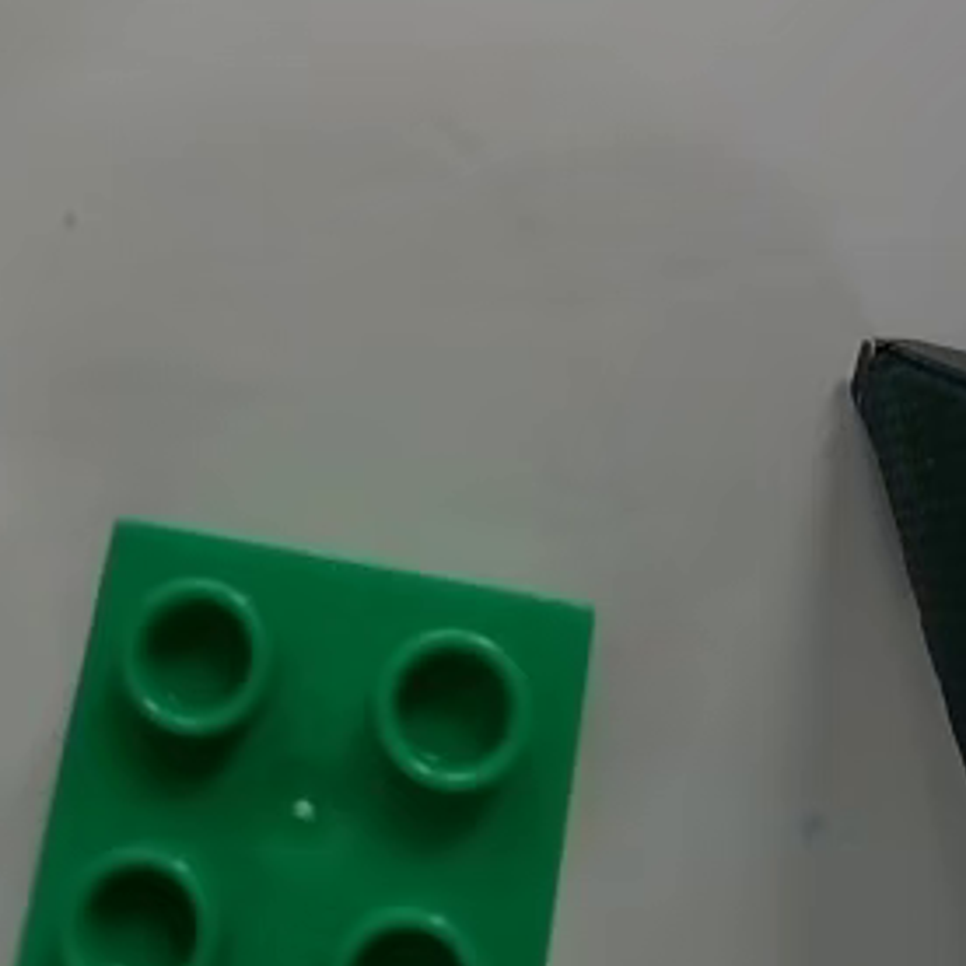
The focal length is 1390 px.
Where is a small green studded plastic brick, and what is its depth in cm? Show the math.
Position in the image: (302, 862)
Endpoints: (58, 784), (557, 876)
Size in pixels = √((557 - 58)² + (876 - 784)²) = 507 px
Physical size ≈ 3.0 cm
Depth = focal length · physical size / size in pixels = 1390 · 3.0 / 507 = 8.2 cm
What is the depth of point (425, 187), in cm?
11.2
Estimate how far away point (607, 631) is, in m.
0.100
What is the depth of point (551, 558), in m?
0.102
